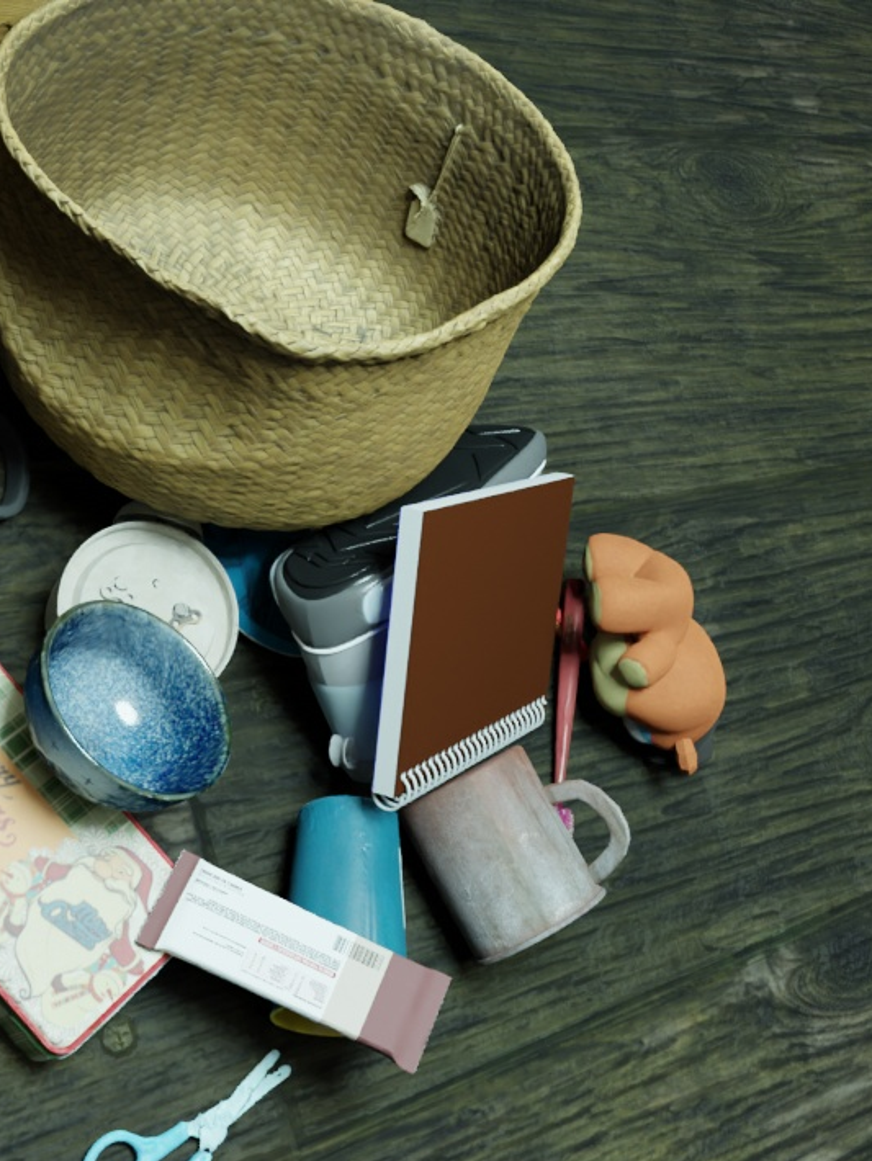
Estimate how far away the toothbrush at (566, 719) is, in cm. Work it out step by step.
Edges: (572, 578), (563, 822)
True span across the view ≈ 16.5 cm
Apparent span = √((572 − 563)² + (822 − 578)²) = 244 px
Focal length ≈ 1500 px
Depth = focal length × true span / apparent span = 1500 × 16.5 / 244 = 101.4 cm
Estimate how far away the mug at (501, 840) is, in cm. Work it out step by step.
Edges: (444, 899), (616, 802)
True span across the view ≈ 11.9 cm
Apparent span = √((616 − 444)² + (899 − 802)²) = 197 px
Depth = focal length × true span / apparent span = 1500 × 11.9 / 197 = 90.6 cm
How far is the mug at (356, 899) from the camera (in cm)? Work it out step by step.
Edges: (364, 797), (332, 1037)
True span across the view ≈ 13.7 cm
Apparent span = √((364 − 332)² + (1037 − 797)²) = 242 px
Depth = focal length × true span / apparent span = 1500 × 13.7 / 242 = 84.9 cm
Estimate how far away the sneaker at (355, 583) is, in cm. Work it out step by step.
Edges: (524, 427), (335, 767)
True span across the view ≈ 24.5 cm
Apparent span = √((524 − 335)² + (767 − 427)²) = 389 px
Depth = focal length × true span / apparent span = 1500 × 24.5 / 389 = 94.5 cm
